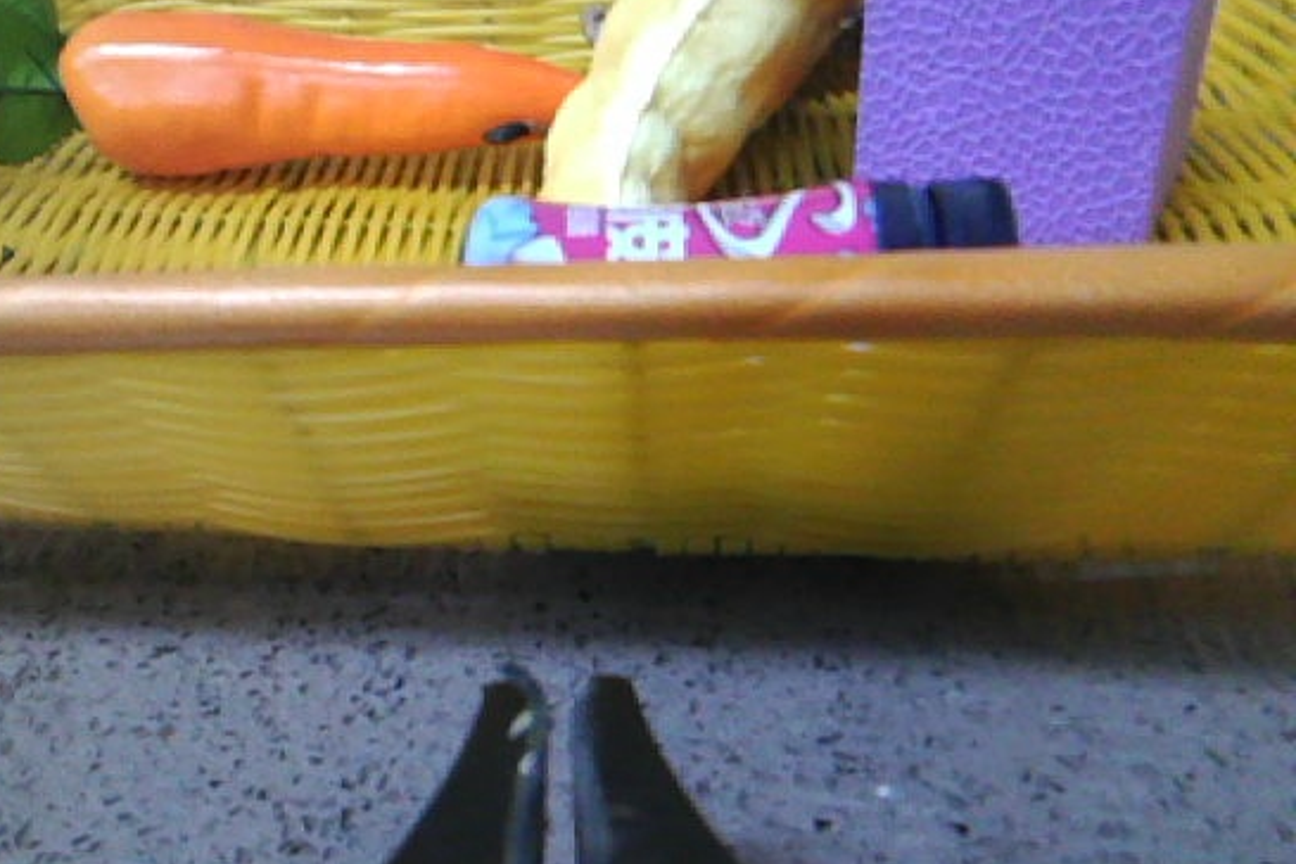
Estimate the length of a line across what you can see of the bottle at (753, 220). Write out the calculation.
True size ≈ 7.8 cm
Edges: (469, 234), (1012, 208)
Size in pixels = √((1012 - 469)² + (234 - 208)²) = 544 px
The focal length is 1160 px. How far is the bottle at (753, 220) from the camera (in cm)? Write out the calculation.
Depth = focal length × true size / size in pixels = 1160 × 7.8 / 544 = 16.6 cm
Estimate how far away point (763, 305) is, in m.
0.120
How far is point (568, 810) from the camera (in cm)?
9.1
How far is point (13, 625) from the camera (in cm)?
19.2
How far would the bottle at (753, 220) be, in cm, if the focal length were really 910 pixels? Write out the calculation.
Depth = focal length × true size / size in pixels = 910 × 7.8 / 544 = 13.0 cm
